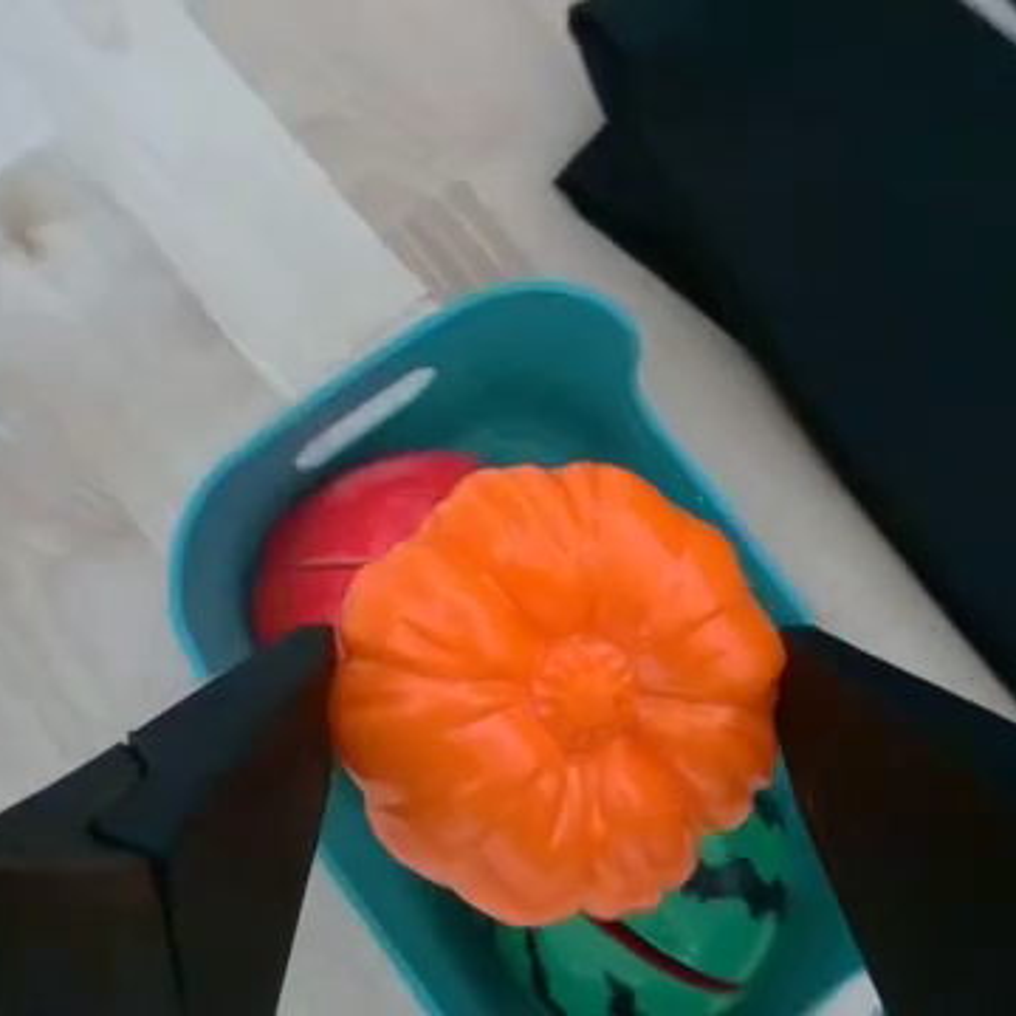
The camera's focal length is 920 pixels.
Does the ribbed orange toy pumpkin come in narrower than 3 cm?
no
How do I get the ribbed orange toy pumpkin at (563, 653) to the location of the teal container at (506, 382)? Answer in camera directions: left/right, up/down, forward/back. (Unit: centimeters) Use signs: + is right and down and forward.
[-0.3, -4.4, +10.5]
